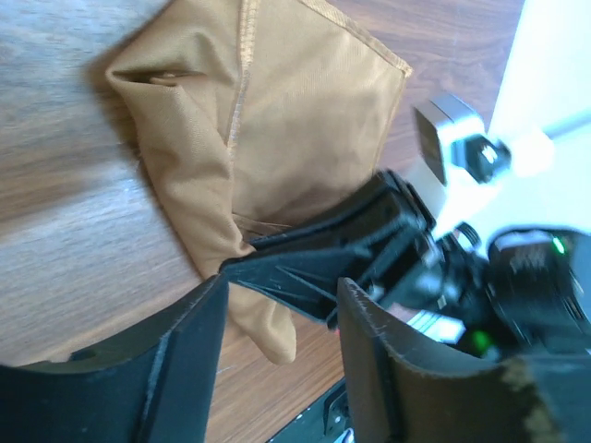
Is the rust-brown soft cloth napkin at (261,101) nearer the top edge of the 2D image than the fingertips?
Yes.
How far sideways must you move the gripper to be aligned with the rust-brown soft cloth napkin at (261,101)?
1.6 cm left, approximately.
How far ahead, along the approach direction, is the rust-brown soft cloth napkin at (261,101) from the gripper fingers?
Still 13.1 cm.
